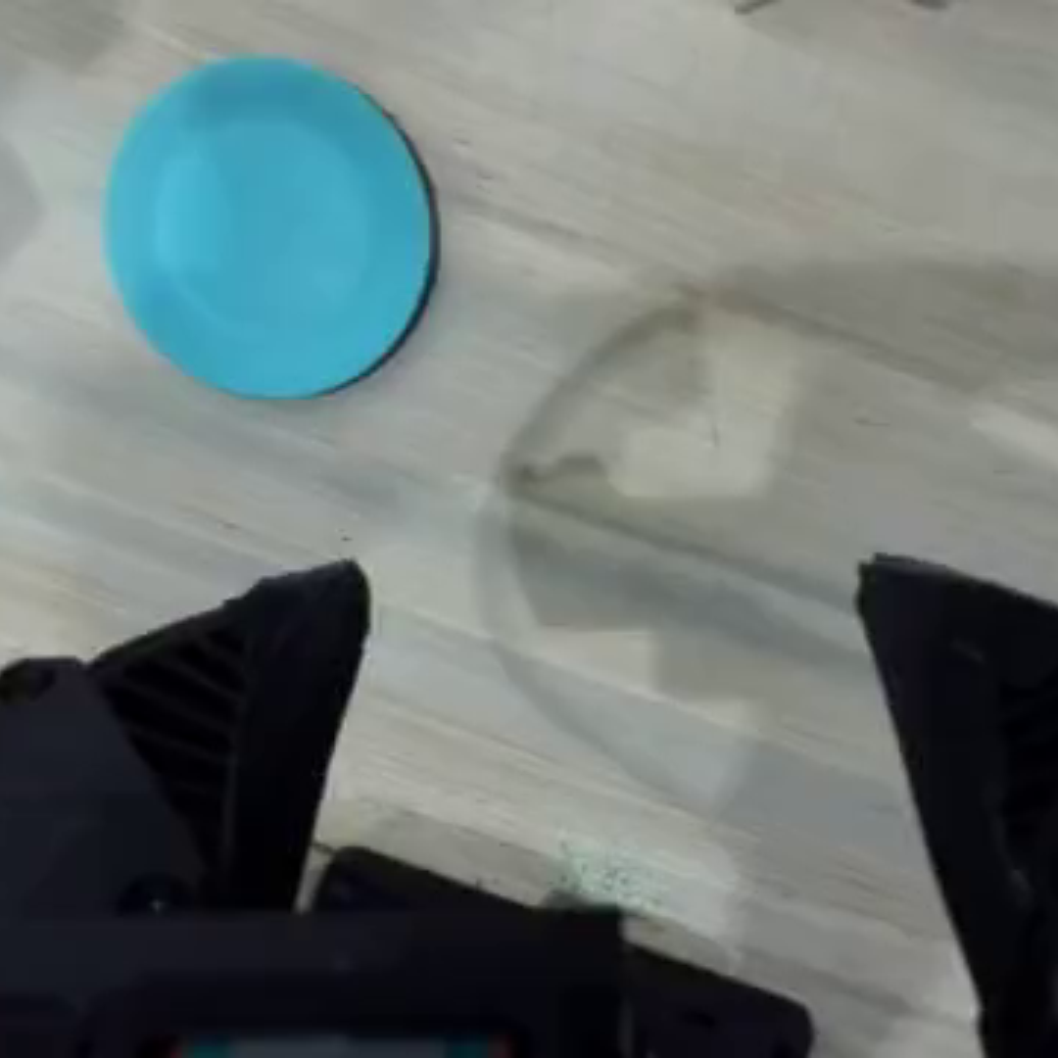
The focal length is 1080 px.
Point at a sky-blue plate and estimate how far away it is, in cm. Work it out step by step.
Pixel: (271, 224)
Opposite edges: (270, 60), (270, 395)
Size in the image = 395 − 60 = 335 px
Actual size ≈ 11.3 cm
Depth = focal length × actual size ÷ size in the image = 1080 × 11.3 ÷ 335 = 36.4 cm
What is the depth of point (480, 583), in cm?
39.8
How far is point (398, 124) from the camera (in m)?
0.37
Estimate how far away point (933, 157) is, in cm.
36.0
